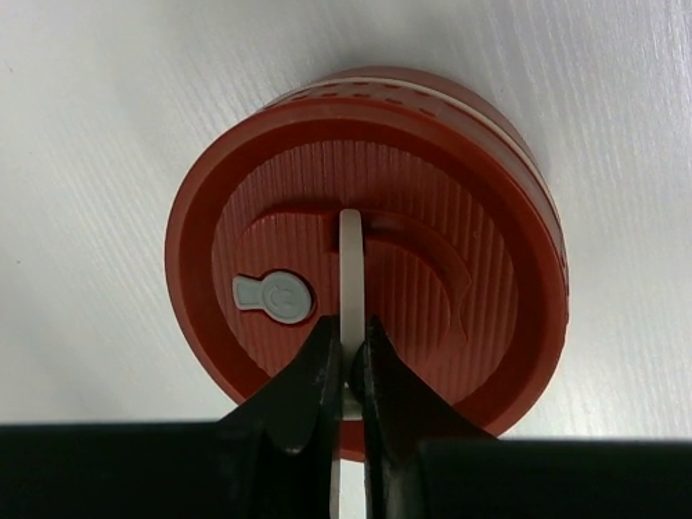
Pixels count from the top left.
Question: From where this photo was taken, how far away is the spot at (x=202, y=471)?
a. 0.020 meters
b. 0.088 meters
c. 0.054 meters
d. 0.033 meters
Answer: d

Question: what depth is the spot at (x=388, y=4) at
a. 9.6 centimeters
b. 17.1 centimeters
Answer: b

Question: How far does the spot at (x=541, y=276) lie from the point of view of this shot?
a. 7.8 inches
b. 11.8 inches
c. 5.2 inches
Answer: c

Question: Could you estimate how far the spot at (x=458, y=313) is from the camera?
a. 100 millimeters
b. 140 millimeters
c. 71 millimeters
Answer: b

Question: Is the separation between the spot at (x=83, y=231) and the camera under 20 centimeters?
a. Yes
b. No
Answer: b

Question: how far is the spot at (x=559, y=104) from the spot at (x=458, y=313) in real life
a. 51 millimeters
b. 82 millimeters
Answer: b

